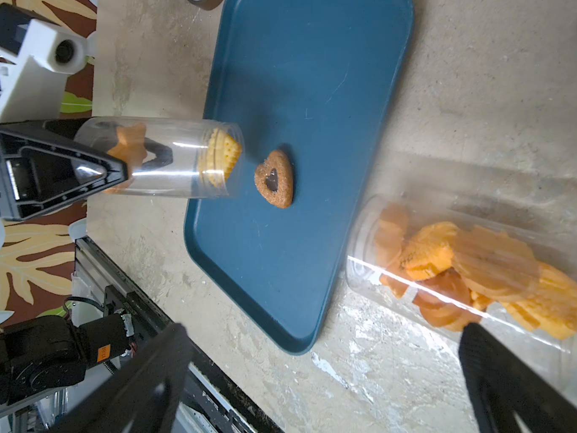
In the gripper's own frame, the orange cookie at <130, 139>'s up/down displacement from the approach line is 11 millimetres up.
In its own frame, the gripper should go toward the tray at <305, 57> by 17 millimetres left and 63 millimetres up.
Measured from the fingertips, the heart cookie at <276, 180> is 182 millimetres away.
Compared with the jaws, the orange cookie at <130, 139> is off to the left.
The lateral offset of the ridged cookie at <220, 160> from the gripper fingertips is 84 millimetres left.
In the pointing direction, the distance still to close between the jaws and the tray at <305, 57> is 215 millimetres.
Projected onto the approach axis, the distance from the fingertips to the orange cookie at <130, 139> comes to 156 millimetres.
